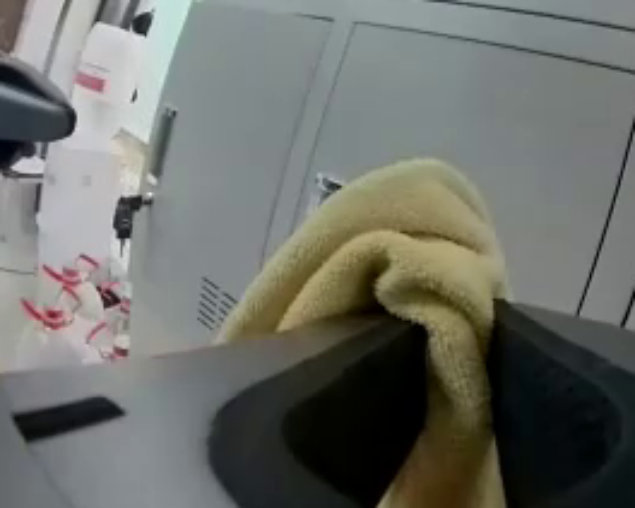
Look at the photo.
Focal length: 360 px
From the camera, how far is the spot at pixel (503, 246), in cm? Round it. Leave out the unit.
24
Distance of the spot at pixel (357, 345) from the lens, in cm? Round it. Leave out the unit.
9
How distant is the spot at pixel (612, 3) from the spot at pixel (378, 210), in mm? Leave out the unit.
240
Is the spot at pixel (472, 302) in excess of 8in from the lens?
No
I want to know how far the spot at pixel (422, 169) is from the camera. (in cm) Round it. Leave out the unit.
10
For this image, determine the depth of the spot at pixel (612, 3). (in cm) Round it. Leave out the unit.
15
